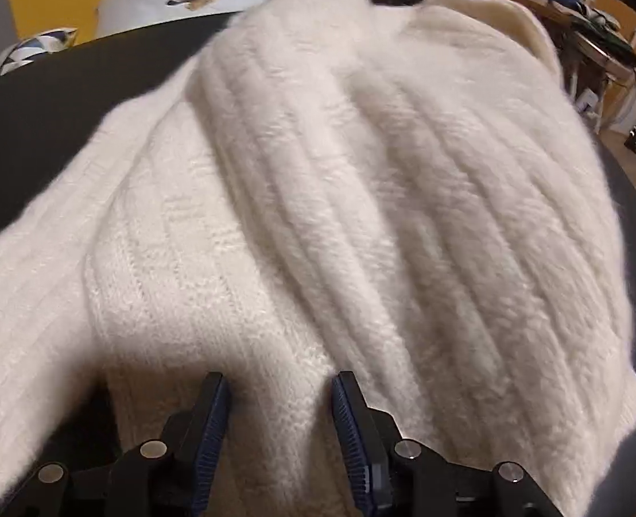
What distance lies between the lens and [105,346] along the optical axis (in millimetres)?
119

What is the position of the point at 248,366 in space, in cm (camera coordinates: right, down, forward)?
(-2.3, 3.6, 11.2)

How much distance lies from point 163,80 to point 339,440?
0.309 meters

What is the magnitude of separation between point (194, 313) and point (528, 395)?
0.113m

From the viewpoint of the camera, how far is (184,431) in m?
0.079

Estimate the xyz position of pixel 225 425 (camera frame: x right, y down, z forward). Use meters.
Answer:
(-0.028, 0.052, 0.099)

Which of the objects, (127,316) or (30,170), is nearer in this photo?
(127,316)

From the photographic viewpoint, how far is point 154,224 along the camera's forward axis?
0.133 metres

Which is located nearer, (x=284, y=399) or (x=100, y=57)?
(x=284, y=399)

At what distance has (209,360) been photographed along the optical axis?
0.113m

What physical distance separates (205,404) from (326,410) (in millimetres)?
39

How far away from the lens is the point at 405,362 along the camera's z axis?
4.32 inches

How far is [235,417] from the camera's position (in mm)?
105

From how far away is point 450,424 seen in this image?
10.0 centimetres

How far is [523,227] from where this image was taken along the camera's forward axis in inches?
3.90

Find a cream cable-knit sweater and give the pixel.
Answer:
(341, 185)

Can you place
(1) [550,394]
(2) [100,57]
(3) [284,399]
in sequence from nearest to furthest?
(1) [550,394] → (3) [284,399] → (2) [100,57]

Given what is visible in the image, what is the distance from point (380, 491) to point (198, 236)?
10.8 centimetres
